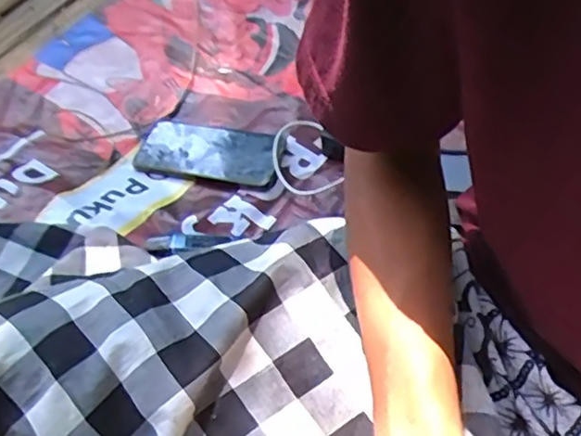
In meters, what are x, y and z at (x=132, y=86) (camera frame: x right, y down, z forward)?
(-0.217, -0.179, 0.833)

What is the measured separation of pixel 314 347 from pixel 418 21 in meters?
0.224

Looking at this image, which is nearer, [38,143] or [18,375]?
[18,375]

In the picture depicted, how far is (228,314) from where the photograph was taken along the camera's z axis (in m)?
0.401

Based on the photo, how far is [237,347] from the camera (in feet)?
1.320

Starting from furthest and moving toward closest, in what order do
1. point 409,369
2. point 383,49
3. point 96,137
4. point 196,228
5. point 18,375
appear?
point 96,137 → point 196,228 → point 18,375 → point 409,369 → point 383,49

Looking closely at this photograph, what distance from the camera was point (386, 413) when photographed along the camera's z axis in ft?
1.124

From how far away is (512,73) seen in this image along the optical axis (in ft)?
0.869

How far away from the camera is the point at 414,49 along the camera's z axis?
0.939 feet

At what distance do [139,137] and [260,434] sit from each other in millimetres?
472

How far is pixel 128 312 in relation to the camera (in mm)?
403

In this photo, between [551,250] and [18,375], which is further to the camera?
[18,375]

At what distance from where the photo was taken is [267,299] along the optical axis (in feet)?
1.365

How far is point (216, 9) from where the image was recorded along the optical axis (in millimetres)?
916

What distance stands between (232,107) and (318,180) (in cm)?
17.6

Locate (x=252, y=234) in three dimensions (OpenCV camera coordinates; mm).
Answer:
(-41, 17, 654)

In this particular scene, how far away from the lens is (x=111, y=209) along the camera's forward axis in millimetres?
665

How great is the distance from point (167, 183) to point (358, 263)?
14.54 inches

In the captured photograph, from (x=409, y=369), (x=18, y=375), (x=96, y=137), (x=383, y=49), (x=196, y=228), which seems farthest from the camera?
(x=96, y=137)

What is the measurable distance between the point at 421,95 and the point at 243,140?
43.4cm

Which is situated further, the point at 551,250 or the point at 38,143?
the point at 38,143

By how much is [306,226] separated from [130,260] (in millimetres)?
212

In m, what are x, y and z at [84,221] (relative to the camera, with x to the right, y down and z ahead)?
(-0.218, 0.003, 0.642)
